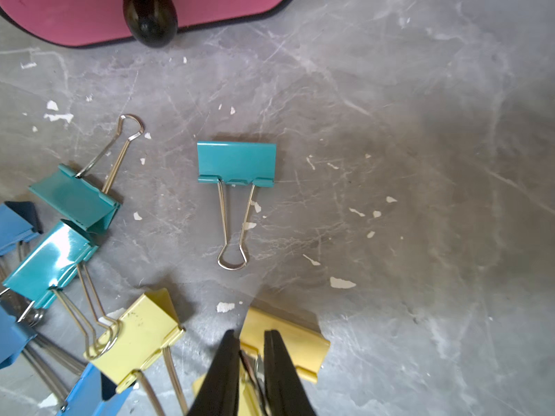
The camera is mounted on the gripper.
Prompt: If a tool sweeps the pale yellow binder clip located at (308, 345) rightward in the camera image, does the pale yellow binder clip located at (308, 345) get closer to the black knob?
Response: No.

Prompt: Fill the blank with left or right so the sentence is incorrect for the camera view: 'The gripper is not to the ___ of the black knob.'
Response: Right.

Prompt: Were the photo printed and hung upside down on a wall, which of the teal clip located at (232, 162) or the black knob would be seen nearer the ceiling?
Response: The teal clip.

